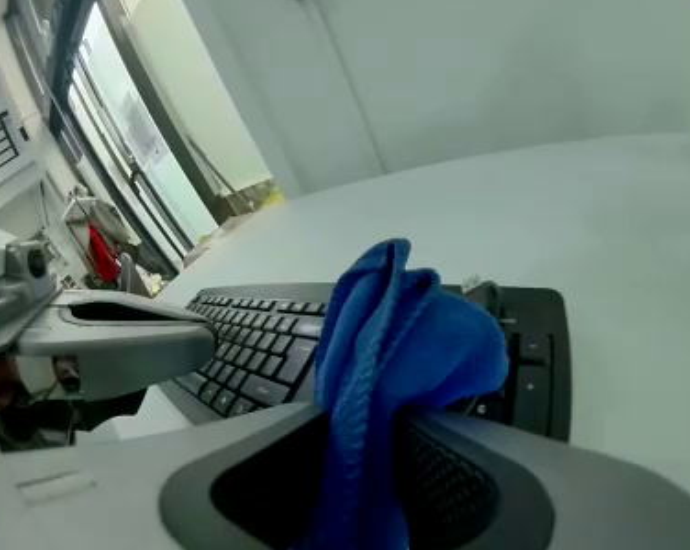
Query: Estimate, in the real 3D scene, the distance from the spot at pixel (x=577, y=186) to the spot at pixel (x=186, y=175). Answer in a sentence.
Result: As the crow flies, the spot at pixel (x=577, y=186) to the spot at pixel (x=186, y=175) is 1843 mm.
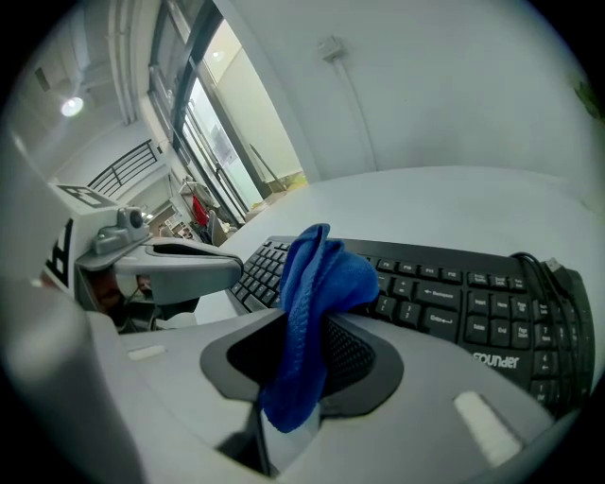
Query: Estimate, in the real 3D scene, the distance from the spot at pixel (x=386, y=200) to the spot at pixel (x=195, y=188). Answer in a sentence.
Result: As the crow flies, the spot at pixel (x=386, y=200) to the spot at pixel (x=195, y=188) is 3192 mm.
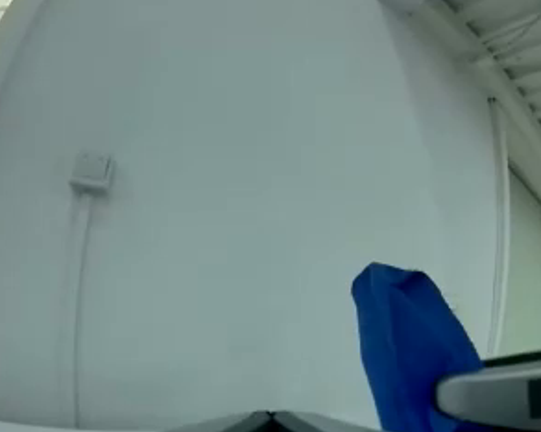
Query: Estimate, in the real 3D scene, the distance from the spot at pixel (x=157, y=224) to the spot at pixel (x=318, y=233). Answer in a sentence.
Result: As the crow flies, the spot at pixel (x=157, y=224) to the spot at pixel (x=318, y=233) is 433 mm.
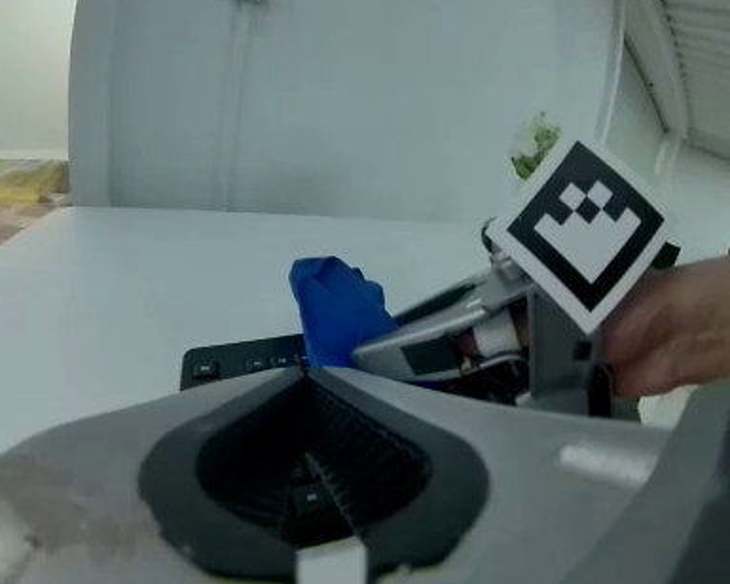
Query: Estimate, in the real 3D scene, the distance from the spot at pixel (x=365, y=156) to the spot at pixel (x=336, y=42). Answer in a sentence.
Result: As the crow flies, the spot at pixel (x=365, y=156) to the spot at pixel (x=336, y=42) is 302 mm.
